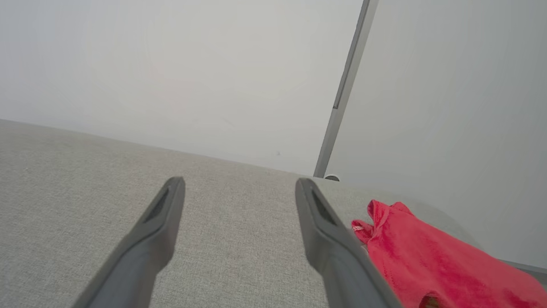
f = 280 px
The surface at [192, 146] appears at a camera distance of 72.8 cm.
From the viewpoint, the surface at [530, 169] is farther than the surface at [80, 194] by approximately 45.6 cm.
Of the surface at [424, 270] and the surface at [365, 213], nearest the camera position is the surface at [424, 270].
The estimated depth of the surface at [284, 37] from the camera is 60.9 cm.
